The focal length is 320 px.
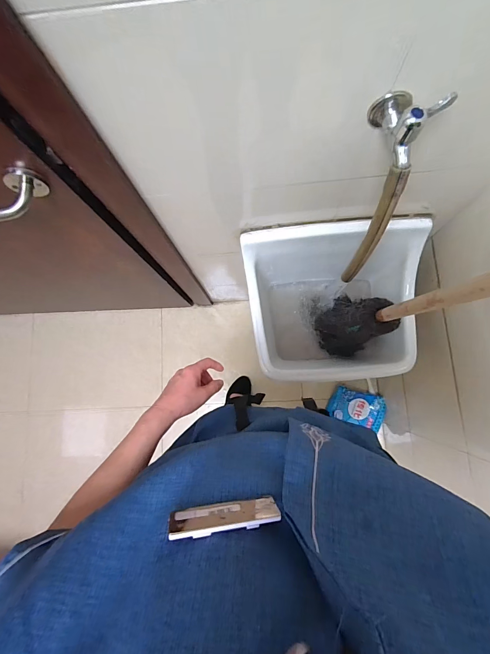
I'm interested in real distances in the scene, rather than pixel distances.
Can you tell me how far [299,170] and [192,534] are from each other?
46.30 inches

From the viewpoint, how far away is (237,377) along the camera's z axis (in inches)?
51.99

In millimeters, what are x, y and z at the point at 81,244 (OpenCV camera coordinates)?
(-589, -299, 1149)

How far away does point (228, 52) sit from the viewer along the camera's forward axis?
2.939 ft

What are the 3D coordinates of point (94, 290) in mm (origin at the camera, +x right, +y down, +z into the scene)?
(-619, -148, 1310)

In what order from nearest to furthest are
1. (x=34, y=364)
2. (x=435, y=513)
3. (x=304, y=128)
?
(x=435, y=513) < (x=304, y=128) < (x=34, y=364)

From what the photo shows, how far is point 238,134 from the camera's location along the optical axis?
41.38 inches

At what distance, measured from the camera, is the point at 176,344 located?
4.470ft

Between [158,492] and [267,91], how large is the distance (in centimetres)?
113.4

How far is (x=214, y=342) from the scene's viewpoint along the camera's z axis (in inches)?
53.83

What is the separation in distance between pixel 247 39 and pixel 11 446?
64.93 inches

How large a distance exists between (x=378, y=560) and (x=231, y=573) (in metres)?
0.088

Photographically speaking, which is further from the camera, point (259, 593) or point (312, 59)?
point (312, 59)

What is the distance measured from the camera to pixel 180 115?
95.8cm

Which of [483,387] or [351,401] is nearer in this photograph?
[483,387]

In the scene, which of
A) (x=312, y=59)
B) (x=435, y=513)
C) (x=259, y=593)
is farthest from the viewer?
(x=312, y=59)

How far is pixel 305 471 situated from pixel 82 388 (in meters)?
1.445

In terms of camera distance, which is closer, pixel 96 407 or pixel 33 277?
pixel 33 277

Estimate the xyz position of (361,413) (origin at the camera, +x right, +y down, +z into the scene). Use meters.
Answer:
(0.455, 0.338, 1.246)

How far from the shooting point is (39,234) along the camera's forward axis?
1038 mm

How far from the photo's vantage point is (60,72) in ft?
1.141

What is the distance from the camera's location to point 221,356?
1.355m

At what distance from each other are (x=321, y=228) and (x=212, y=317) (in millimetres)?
748
